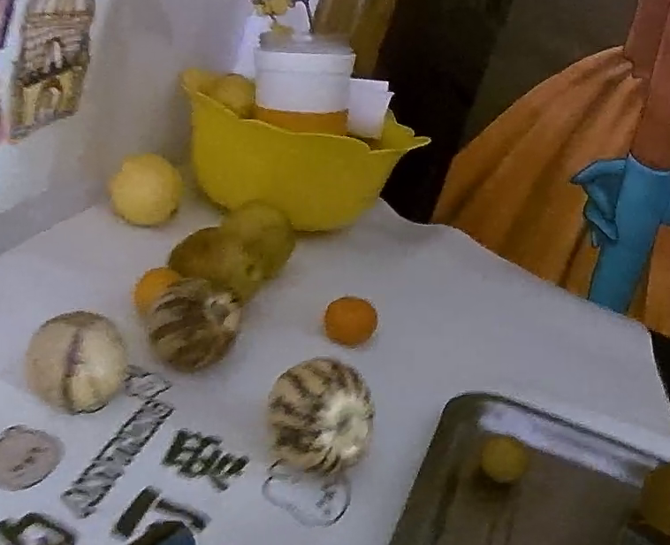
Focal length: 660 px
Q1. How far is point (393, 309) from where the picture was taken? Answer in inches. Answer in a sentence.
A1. Along the camera's viewing axis, point (393, 309) is 19.2 in out.

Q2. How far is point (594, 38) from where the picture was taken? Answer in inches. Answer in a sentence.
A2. Along the camera's viewing axis, point (594, 38) is 30.0 in out.

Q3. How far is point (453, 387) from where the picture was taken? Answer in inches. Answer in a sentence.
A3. Along the camera's viewing axis, point (453, 387) is 16.2 in out.

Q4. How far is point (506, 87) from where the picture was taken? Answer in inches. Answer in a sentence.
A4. Along the camera's viewing axis, point (506, 87) is 32.2 in out.

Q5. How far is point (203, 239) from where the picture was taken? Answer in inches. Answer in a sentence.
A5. Along the camera's viewing axis, point (203, 239) is 15.6 in out.

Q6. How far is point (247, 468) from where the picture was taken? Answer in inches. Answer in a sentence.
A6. Along the camera's viewing axis, point (247, 468) is 11.6 in out.

